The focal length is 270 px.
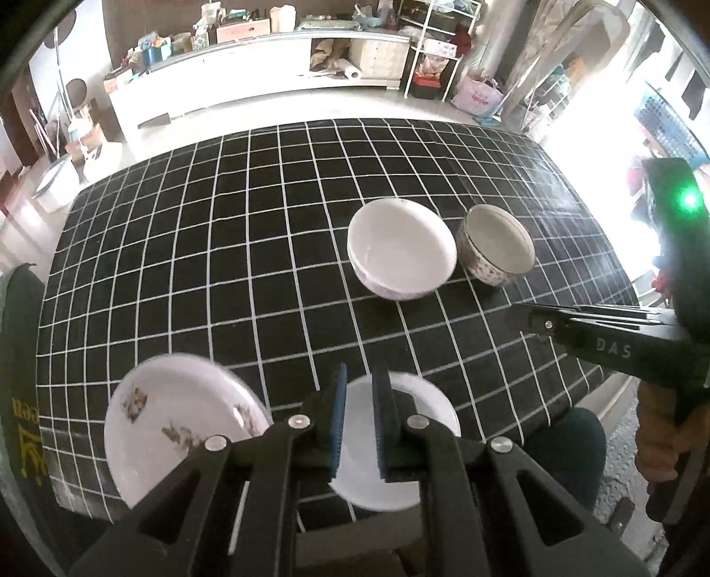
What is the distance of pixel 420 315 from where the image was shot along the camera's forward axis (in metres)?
0.293

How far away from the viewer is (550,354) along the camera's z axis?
296 millimetres

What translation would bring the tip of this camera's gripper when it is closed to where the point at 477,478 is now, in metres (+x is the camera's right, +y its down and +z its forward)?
(0.035, 0.018, -0.070)

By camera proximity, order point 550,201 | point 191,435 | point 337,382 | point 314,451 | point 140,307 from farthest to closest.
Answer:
point 550,201
point 140,307
point 191,435
point 337,382
point 314,451

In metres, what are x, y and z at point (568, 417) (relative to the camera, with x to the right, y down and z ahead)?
(0.274, 0.157, 0.250)

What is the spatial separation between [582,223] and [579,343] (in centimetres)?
56.9

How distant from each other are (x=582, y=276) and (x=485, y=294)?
254mm

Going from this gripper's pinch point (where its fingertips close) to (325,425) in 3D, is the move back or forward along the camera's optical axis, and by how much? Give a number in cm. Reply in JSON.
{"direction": "back", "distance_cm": 5.4}

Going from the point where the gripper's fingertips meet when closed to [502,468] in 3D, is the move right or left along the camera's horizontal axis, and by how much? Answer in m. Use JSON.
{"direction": "right", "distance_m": 0.038}

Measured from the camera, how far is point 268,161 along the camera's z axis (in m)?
0.364

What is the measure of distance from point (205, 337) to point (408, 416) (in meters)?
0.244

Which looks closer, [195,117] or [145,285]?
[145,285]

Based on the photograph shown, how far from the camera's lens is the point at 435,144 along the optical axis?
441mm

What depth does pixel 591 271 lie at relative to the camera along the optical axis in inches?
15.11

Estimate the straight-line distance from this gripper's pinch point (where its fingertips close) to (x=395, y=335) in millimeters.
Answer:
154

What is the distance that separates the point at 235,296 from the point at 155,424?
161mm

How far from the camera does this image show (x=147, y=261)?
10.68 inches

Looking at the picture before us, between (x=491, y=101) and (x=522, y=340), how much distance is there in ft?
5.939

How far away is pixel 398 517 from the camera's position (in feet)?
0.659

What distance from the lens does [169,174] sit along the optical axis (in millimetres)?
335

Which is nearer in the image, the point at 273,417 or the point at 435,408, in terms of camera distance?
the point at 435,408

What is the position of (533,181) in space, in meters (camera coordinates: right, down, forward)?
(0.377, -0.249, 0.459)

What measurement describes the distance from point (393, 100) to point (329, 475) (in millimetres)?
1800

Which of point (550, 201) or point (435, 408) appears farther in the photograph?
point (550, 201)

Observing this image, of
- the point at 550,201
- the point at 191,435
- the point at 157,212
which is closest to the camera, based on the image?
the point at 191,435

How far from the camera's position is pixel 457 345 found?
0.934 ft

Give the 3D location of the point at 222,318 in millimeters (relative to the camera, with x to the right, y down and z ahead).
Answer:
(-142, 22, 260)
